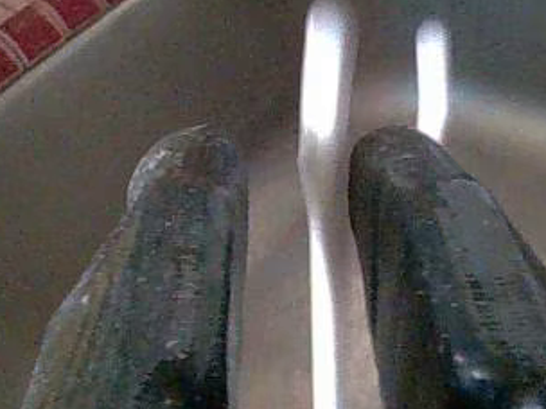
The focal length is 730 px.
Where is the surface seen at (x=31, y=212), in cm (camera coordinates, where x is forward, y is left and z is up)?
(26.6, 9.0, -0.3)

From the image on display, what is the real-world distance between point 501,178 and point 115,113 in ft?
0.646

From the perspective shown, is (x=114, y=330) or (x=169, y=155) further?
(x=169, y=155)

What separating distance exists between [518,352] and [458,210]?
0.018 m

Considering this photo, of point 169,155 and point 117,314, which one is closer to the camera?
point 117,314

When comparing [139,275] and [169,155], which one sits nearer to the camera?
[139,275]

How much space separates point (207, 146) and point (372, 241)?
2.3cm

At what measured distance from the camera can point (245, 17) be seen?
1.032ft

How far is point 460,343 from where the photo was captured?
60mm

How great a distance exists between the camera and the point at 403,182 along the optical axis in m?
0.079

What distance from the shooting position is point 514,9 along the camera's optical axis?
1.045ft

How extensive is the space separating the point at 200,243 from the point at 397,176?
0.025 m

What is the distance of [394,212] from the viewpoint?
7.6cm

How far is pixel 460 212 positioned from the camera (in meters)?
0.073

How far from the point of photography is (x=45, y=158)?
0.860ft

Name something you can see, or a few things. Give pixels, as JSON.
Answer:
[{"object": "thin pale utensil", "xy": [320, 239]}]

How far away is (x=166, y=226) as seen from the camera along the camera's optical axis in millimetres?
69

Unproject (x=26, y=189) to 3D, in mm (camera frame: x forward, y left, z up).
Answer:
(260, 90, 6)
